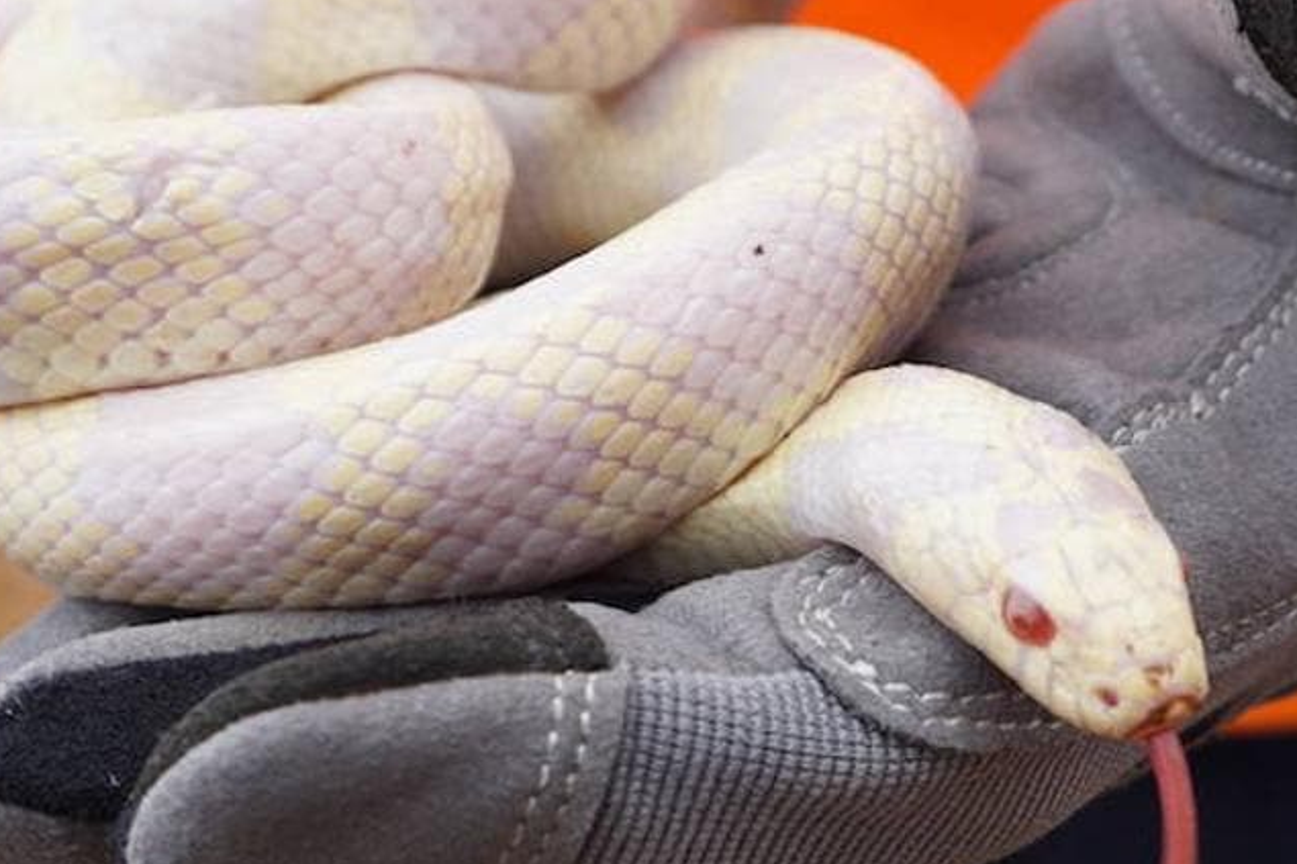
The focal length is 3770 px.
**Question:** Compute the depth of the glove finger at (x=572, y=785) in camera coordinates.
A: 6.6in
B: 14.2in
C: 30.7in
D: 66.6in
**Answer:** B

